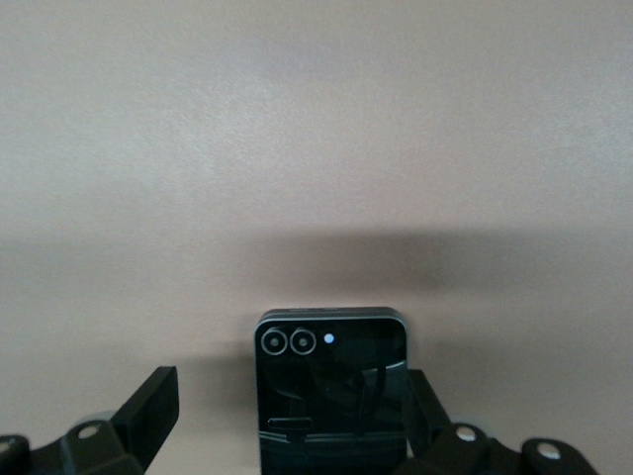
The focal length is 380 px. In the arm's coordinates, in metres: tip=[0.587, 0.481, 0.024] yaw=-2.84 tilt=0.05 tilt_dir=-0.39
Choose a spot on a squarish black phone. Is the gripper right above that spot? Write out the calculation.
Squarish black phone: pixel (330, 365)
Going straight down, the gripper lands at: (296, 366)
Error right in the image ≈ 0.016 m
Error up in the image ≈ 0.000 m
Image right, in the arm's axes = (cos(yaw), sin(yaw)) = (cos(-2.84), sin(-2.84)) = (-0.955, -0.297)
Image up, in the arm's axes = (-sin(yaw), cos(yaw)) = (0.297, -0.955)
Move = error right · image right + error up · image up = 0.016 · (-0.955, -0.297) + 0.000 · (0.297, -0.955) = (-0.015, -0.005) m
Goal = tip + move = (0.587, 0.481) + (-0.015, -0.005) = (0.572, 0.476) m
Length of the move = √((-0.015)² + (-0.005)²) = 0.016 m
Lined up (within 0.02 m)? 0.016 < 0.02, so yes
